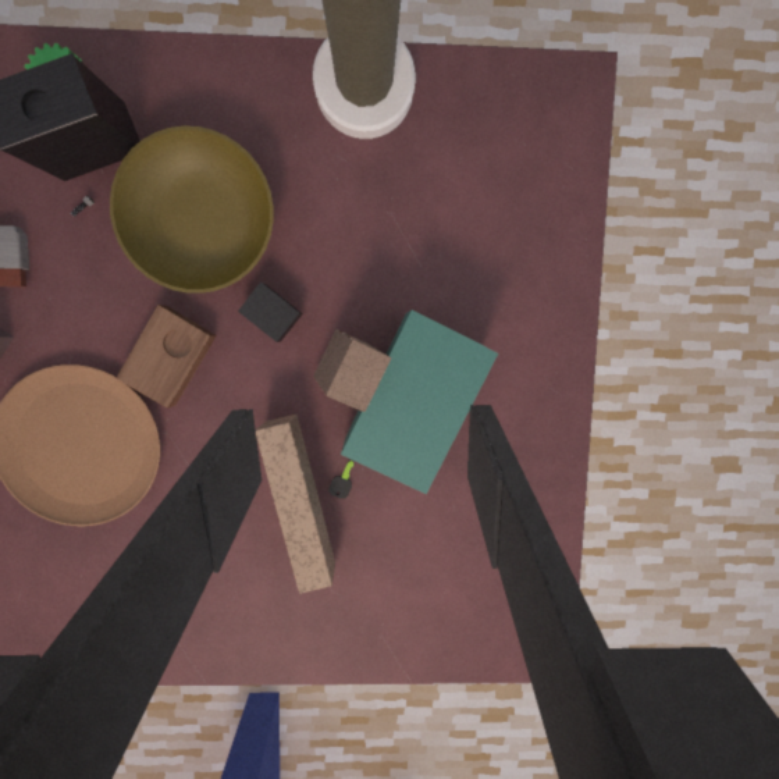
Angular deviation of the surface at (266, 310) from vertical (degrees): 90 degrees
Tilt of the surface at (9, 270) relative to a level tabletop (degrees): 7 degrees
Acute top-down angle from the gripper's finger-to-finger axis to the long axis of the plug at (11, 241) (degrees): 88 degrees
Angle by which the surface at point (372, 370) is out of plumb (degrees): 74 degrees
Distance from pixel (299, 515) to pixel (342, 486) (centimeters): 6 centimeters
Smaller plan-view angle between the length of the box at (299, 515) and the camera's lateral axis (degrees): 77 degrees
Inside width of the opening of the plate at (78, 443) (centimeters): 15 centimeters
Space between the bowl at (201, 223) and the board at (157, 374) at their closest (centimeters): 2 centimeters
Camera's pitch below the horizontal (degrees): 83 degrees
